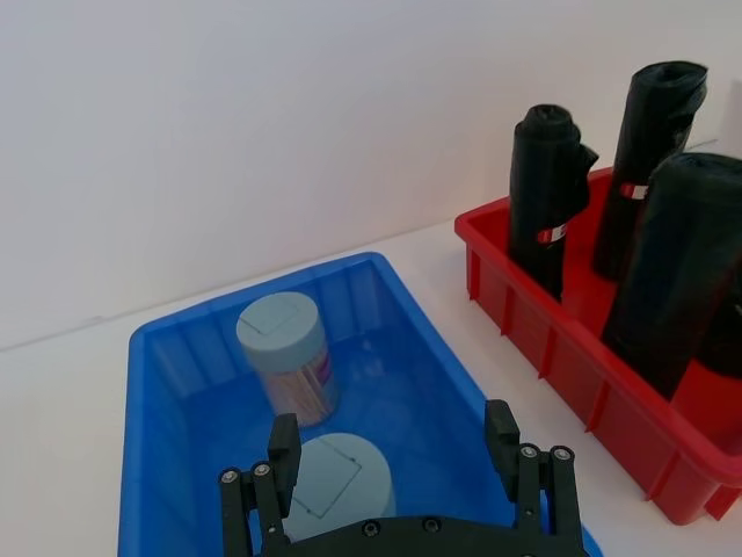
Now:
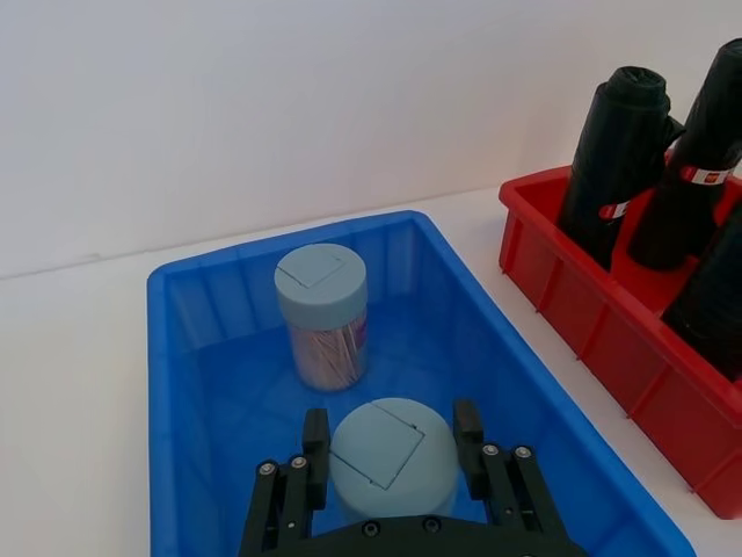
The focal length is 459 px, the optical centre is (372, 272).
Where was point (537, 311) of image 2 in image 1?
[502, 334]
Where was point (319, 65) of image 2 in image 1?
[279, 127]
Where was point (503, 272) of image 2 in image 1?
[471, 298]
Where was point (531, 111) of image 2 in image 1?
[490, 143]
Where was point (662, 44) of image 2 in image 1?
[608, 67]
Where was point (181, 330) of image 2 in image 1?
[164, 382]
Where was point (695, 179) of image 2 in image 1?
[634, 195]
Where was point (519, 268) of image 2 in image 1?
[484, 294]
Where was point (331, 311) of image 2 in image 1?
[285, 355]
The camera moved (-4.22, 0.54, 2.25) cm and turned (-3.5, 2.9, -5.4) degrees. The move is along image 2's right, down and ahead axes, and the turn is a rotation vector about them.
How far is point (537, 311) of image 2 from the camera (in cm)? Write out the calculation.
Same point in image 1: (502, 334)
Lens distortion: small
Without the rotation = (502, 334) rotated by (3.5, -2.9, 5.4) degrees = (472, 316)
Shift in x = 472 − 537 = -65 px
Pixels from centre = 472 − 372 = 100 px
Depth = (focal length × move right − pixels from centre × move ahead) ÷ shift = (459 × (-4.22) − 100 × 2.25) ÷ (-65) = (-1936.98 − 225) ÷ (-65) = -2161.98 ÷ (-65) = 33.3 cm
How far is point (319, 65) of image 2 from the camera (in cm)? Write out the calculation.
Same point in image 1: (279, 127)
Lens distortion: small
Without the rotation = (279, 127) rotated by (3.5, -2.9, 5.4) degrees = (268, 84)
Shift in x = 268 − 319 = -51 px
Pixels from centre = 268 − 372 = -104 px
Depth = (focal length × move right − pixels from centre × move ahead) ÷ shift = (459 × (-4.22) − (-104) × 2.25) ÷ (-51) = (-1936.98 − (-234)) ÷ (-51) = -1702.98 ÷ (-51) = 33.4 cm
